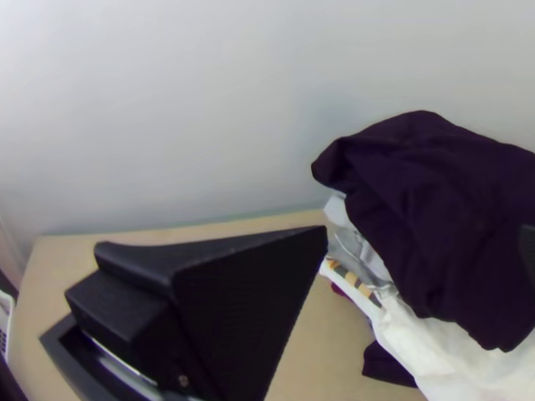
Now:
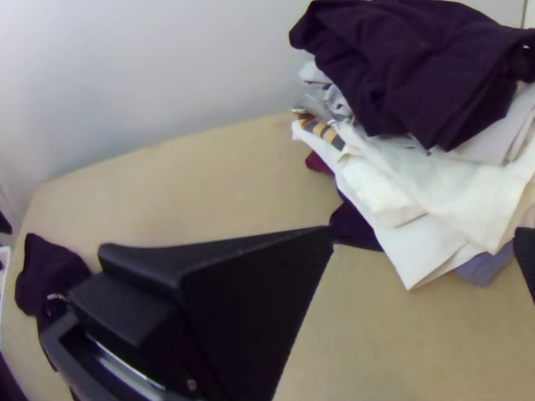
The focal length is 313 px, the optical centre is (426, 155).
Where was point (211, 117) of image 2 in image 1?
[221, 206]
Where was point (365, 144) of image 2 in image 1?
[411, 319]
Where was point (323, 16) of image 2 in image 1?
[353, 159]
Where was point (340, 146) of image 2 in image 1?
[378, 305]
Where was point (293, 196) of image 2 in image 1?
[321, 323]
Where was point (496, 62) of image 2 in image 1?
out of view
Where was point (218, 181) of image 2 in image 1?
hidden
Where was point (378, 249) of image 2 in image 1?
[413, 387]
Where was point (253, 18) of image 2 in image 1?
[263, 109]
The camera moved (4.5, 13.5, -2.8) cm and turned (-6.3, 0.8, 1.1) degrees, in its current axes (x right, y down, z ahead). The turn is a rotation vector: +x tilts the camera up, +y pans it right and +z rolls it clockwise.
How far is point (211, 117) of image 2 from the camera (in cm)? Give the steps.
Same point in image 1: (221, 206)
Lens distortion: too large to triangulate
Depth by eye ≈ 55.6 cm
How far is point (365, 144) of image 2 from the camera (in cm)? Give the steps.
Same point in image 1: (411, 319)
Lens distortion: too large to triangulate
Depth by eye ≈ 30.5 cm
